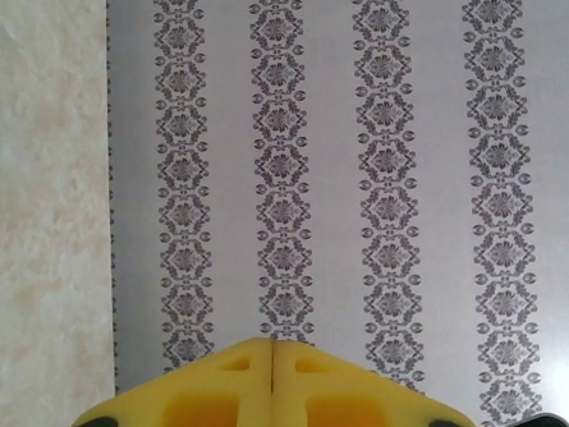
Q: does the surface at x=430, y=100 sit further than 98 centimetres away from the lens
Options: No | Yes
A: No
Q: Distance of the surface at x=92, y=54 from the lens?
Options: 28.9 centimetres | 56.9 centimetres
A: 56.9 centimetres
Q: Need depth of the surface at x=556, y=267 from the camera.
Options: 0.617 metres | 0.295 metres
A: 0.617 metres
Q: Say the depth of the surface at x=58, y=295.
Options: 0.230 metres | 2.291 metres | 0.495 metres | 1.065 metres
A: 0.495 metres
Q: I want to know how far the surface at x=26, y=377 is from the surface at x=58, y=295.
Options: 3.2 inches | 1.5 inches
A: 3.2 inches
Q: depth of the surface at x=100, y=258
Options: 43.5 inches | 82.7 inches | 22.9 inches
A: 22.9 inches
